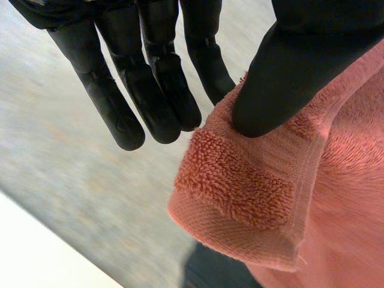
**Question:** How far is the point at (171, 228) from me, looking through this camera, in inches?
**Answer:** ~30.9 in

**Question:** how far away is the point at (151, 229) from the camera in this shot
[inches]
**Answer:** ~30.1 in

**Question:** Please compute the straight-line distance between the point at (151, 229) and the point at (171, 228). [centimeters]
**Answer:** ~6.6 cm

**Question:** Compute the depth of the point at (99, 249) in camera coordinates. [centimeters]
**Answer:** ~73.2 cm

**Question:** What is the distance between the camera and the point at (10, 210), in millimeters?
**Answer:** ~660 mm

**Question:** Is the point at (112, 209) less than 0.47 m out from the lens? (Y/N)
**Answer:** N

